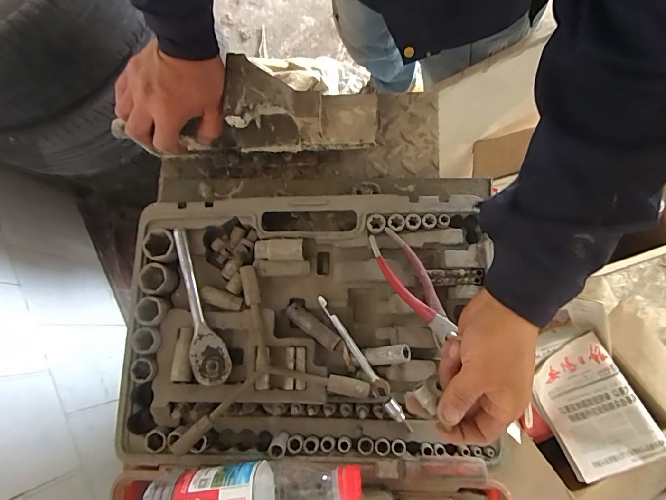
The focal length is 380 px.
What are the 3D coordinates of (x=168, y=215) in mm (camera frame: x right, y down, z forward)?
(-225, -48, 528)

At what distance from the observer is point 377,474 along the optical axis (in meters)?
0.411

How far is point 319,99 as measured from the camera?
486 mm

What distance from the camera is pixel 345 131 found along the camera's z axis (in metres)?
0.502

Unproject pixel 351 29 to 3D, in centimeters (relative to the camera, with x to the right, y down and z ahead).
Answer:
(4.1, -48.5, 83.4)

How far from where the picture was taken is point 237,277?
1.650 feet

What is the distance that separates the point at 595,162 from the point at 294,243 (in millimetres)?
325

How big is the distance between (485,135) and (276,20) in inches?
42.02

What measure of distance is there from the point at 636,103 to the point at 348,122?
0.310 meters

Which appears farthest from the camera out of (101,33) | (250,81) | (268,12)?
(268,12)

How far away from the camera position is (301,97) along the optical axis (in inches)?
19.30

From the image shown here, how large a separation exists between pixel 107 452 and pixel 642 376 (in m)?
1.184

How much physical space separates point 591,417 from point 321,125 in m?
0.872

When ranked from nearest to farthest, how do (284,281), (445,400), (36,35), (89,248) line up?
(445,400) → (284,281) → (36,35) → (89,248)

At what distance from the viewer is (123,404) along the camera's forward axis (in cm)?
47.8

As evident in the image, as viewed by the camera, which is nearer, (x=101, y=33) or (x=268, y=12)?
(x=101, y=33)

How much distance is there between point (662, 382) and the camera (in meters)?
0.839

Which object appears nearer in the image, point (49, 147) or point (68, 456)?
point (68, 456)

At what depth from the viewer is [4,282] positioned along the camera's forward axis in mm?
847

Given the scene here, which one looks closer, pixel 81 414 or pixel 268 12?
pixel 81 414

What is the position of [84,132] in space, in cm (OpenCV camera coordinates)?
(-51.2, -24.2, 80.2)

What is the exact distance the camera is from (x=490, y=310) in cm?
33.2

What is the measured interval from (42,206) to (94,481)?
72.7 cm
